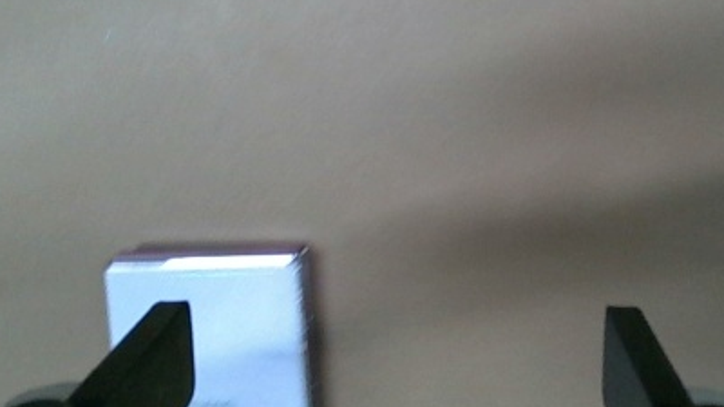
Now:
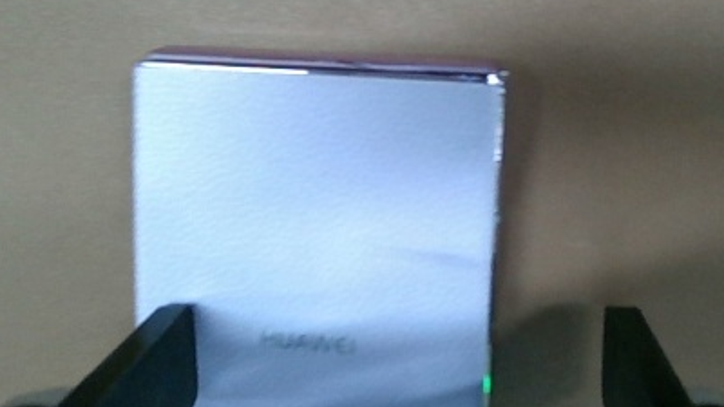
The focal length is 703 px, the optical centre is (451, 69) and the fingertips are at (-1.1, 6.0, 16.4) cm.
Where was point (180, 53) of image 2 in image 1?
[136, 254]
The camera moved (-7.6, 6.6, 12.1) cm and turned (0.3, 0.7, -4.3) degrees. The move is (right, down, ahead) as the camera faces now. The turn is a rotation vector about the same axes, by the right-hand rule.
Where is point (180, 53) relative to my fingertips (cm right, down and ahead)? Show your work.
Same point in image 1: (136, 254)
Lens distortion: small
Corrected for the turn = (136, 254) rotated by (-0.3, -0.7, 4.3) degrees = (112, 234)
Shift in y = 234 − 53 = 181 px
Pixels from centre = 234 − 69 = 165 px
Depth = (focal length × move down − pixels from centre × move ahead) / shift = (703 × 6.6 − 165 × 12.1) / 181 = (4639.8 − 1996.5) / 181 = 2643.3 / 181 = 14.6 cm
Right of the camera = (x − centre x) × depth / focal length = (180 − 451) × 14.6 / 703 = -5.6 cm
Down from the camera = (y − centre y) × depth / focal length = (53 − 69) × 14.6 / 703 = -0.3 cm
Offset = (right, down, depth) − fingertips = (-5.6, -0.3, 14.6) − (-1.1, 6.0, 16.4) = (-4.5, -6.3, -1.8) cm
Would closing now pinch that exact spot? no
